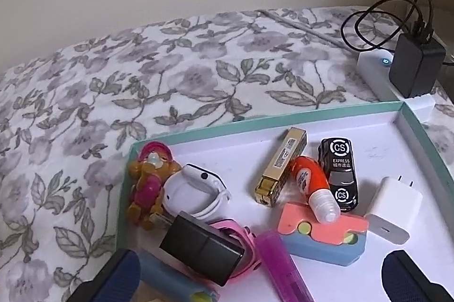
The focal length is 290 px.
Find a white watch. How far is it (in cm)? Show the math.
Location: (183, 185)
Edge pixels: (175, 216), (212, 172)
Span in pixels = √((212 − 175)² + (216 − 172)²) = 57 px
True span ≈ 4.8 cm
Depth = focal length × true span ÷ span in pixels = 290 × 4.8 ÷ 57 = 24.4 cm
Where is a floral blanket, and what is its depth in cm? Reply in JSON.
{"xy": [20, 164], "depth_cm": 30.9}
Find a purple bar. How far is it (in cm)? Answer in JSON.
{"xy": [291, 288], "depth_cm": 19.1}
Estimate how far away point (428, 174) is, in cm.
25.1
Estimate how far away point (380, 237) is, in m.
0.224
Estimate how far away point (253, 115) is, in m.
0.321
